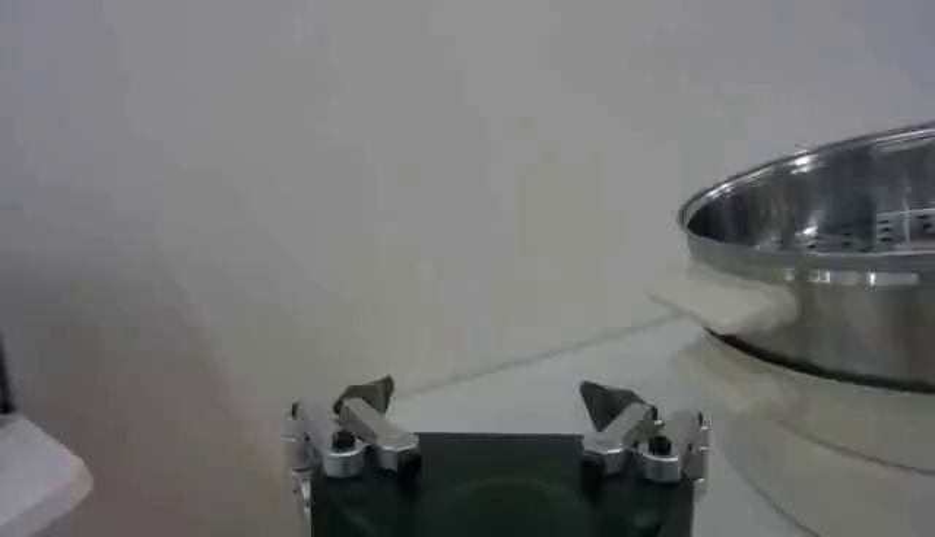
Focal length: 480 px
> How long do you think the handle @ (735, 304) is in m?
0.080
